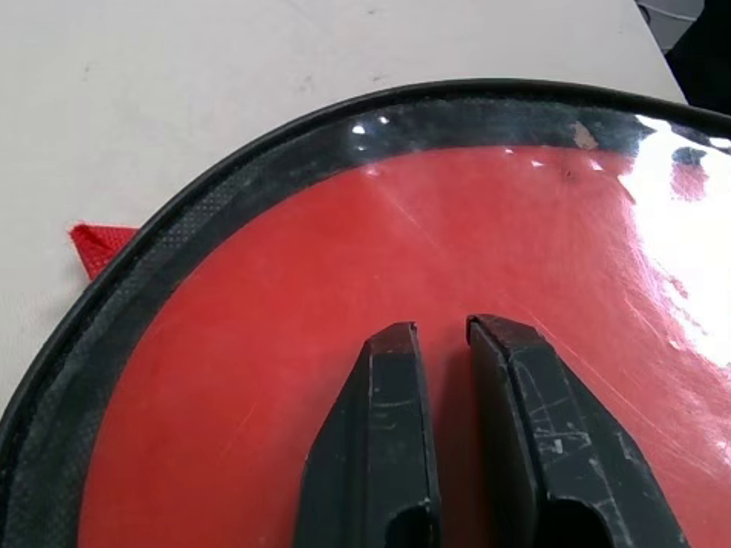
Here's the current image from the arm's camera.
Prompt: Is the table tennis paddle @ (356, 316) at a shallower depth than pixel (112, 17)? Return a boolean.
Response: True

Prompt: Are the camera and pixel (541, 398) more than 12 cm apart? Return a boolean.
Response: False

